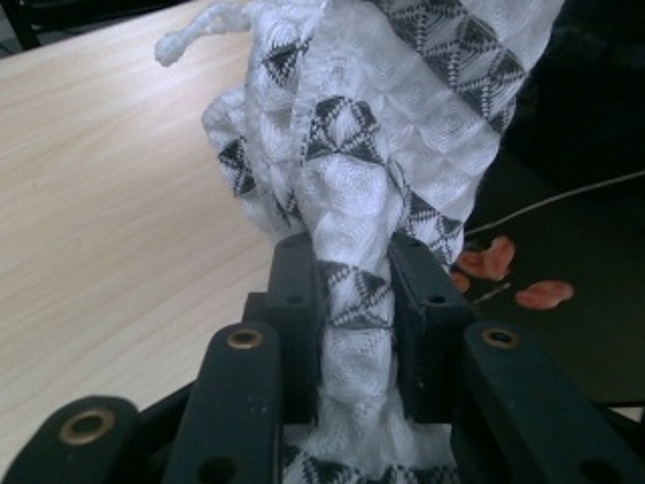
> Is the spot at pixel (164, 285) nearer the camera than the spot at pixel (355, 309), or is it the reverse?
the spot at pixel (355, 309)
> How far into the scene is the spot at pixel (430, 355), counting from the camera?
approx. 78 millimeters
> Tell me the distance from the camera to the spot at pixel (446, 376).
approx. 80 millimeters
